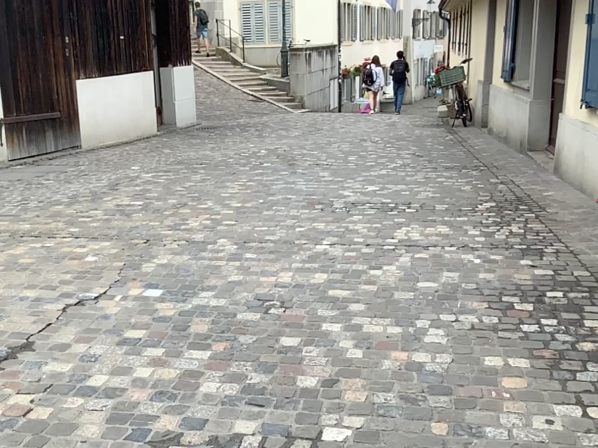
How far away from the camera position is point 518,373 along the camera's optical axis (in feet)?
10.4

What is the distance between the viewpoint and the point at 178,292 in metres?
4.25

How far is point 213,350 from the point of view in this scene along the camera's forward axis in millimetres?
3451

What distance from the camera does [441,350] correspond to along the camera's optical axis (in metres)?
3.41

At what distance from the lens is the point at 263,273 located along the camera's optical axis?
15.0ft

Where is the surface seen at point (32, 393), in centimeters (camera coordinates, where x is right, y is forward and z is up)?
(-101, 303, -64)

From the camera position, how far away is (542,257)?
189 inches

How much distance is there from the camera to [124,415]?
284 centimetres

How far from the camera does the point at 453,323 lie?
12.2 feet

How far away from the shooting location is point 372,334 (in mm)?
3606
